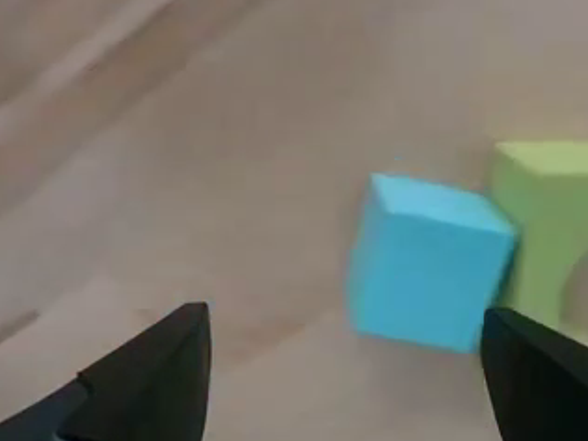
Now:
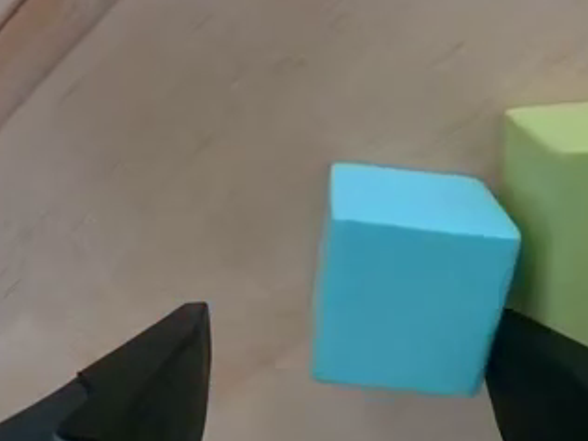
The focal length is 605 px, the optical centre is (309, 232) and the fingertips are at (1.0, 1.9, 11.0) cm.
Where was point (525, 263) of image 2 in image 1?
[514, 254]
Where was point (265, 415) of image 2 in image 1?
[299, 362]
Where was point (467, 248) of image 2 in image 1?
[474, 239]
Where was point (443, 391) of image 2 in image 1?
[447, 346]
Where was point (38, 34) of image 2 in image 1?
[151, 54]
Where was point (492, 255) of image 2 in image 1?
[491, 246]
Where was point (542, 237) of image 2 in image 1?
[521, 235]
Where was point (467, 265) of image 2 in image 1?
[472, 252]
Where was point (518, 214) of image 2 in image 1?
[510, 216]
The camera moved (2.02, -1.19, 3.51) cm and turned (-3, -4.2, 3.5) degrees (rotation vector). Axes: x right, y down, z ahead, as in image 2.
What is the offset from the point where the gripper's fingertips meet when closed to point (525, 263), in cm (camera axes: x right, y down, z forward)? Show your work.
Match in image 1: (514, 254)
Lens distortion: small
Without the rotation = (514, 254) rotated by (3, 4.2, -3.5) degrees = (565, 208)
Disparity in y = 208 - 263 = -55 px
Pixels from centre = 208 - 232 = -24 px
Depth = (focal length * move down - pixels from centre * move ahead) / disparity = (605 * (-1.19) - (-24) * 3.51) / (-55) = (-719.95 - (-84.24)) / (-55) = -635.71 / (-55) = 11.6 cm
Right of the camera = (x - centre x) * depth / focal length = (525 - 309) * 11.6 / 605 = 4.1 cm
Down from the camera = (y - centre y) * depth / focal length = (263 - 232) * 11.6 / 605 = 0.6 cm
Offset = (right, down, depth) - fingertips = (4.1, 0.6, 11.6) - (1.0, 1.9, 11.0) = (3.1, -1.3, 0.6) cm
Would the fingertips close on that exact spot? maybe
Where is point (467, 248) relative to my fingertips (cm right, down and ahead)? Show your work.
Match in image 1: (474, 239)
Lens distortion: small
Without the rotation = (474, 239) rotated by (3, 4.2, -3.5) degrees = (522, 195)
Disparity in x = 522 - 467 = 55 px
Pixels from centre = 522 - 309 = 213 px
Depth = (focal length * move right - pixels from centre * move ahead) / disparity = (605 * 2.02 - 213 * 3.51) / 55 = (1222.1 - 747.63) / 55 = 474.47 / 55 = 8.6 cm
Right of the camera = (x - centre x) * depth / focal length = (467 - 309) * 8.6 / 605 = 2.2 cm
Down from the camera = (y - centre y) * depth / focal length = (248 - 232) * 8.6 / 605 = 0.2 cm
Offset = (right, down, depth) - fingertips = (2.2, 0.2, 8.6) - (1.0, 1.9, 11.0) = (1.2, -1.7, -2.4) cm
Would the fingertips close on that exact spot? no
